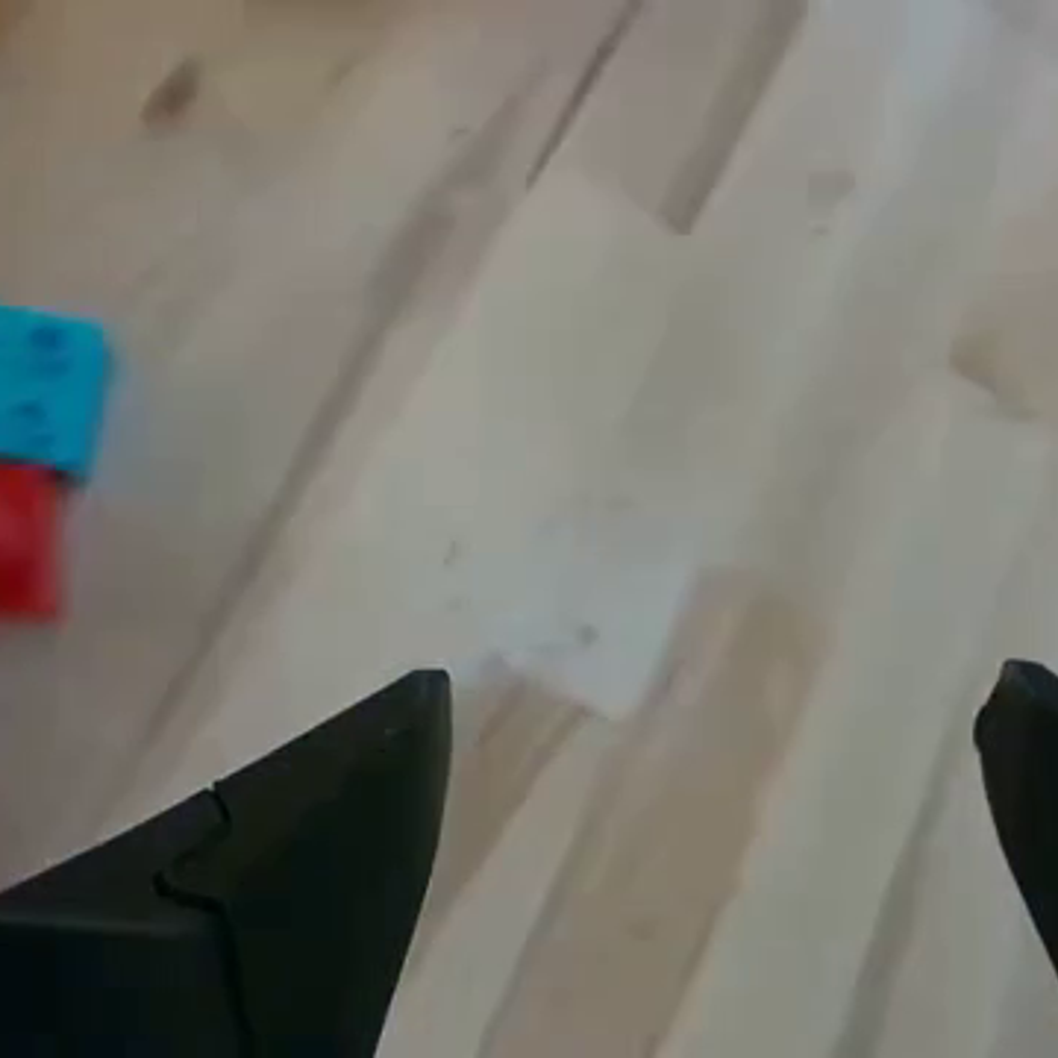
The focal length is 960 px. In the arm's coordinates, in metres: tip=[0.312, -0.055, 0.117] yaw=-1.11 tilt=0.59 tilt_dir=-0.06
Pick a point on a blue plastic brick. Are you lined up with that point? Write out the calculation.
Blue plastic brick: pixel (10, 377)
Going straight down, the gripper lands at: (503, 693)
Gap right in the image ≈ -0.107 m
Gap up in the image ≈ 0.064 m
Image right, in the arm's axes = (cos(yaw), sin(yaw)) = (cos(-1.11), sin(-1.11)) = (0.445, -0.896)
Image up, in the arm's axes = (-sin(yaw), cos(yaw)) = (0.896, 0.445)
Move = gap right × image right + gap up × image up = -0.107 × (0.445, -0.896) + 0.064 × (0.896, 0.445) = (0.010, 0.124) m
New position = tip + move = (0.312, -0.055) + (0.010, 0.124) = (0.322, 0.069) m
Length of the move = √(0.010² + 0.124²) = 0.124 m
Lined up (within 0.02 m)? 0.124 ≥ 0.02, so no
